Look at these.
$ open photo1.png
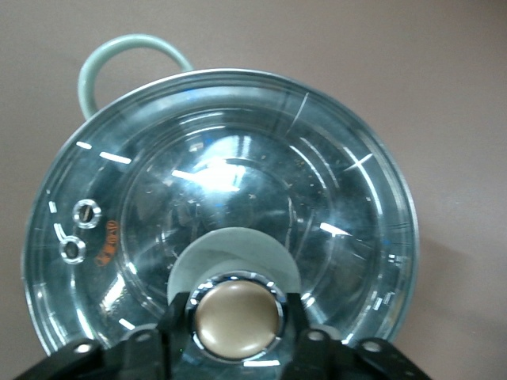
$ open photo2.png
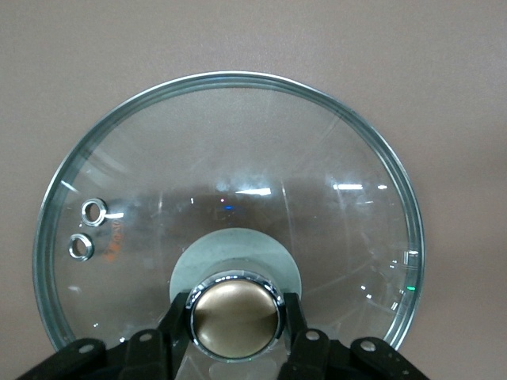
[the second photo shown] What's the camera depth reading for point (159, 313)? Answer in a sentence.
The scene depth at point (159, 313) is 8.0 in.
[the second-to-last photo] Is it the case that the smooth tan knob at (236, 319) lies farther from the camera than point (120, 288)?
no
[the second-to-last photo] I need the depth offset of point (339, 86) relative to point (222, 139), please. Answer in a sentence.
Taking point (222, 139) as the reference, point (339, 86) is farther away by 5.0 in.
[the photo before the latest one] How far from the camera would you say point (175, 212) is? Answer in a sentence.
Point (175, 212) is at a depth of 7.8 in.
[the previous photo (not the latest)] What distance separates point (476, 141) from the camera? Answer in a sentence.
The depth of point (476, 141) is 13.6 in.
